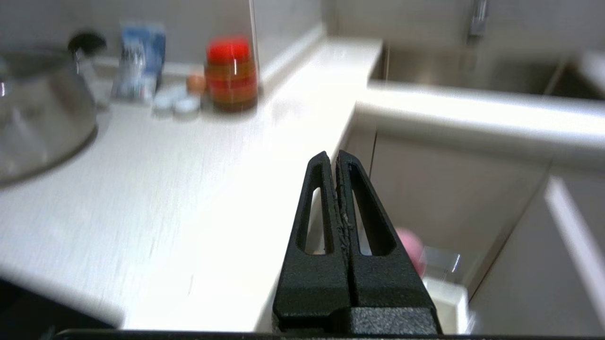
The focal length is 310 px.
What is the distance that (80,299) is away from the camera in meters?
0.278

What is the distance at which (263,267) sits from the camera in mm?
295

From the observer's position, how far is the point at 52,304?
0.261 m

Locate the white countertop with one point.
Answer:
[156,198]

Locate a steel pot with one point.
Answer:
(38, 122)

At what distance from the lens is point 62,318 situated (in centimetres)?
25.1

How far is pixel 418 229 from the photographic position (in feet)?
2.462

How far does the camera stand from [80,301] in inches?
10.90

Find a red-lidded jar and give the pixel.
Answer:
[231, 73]
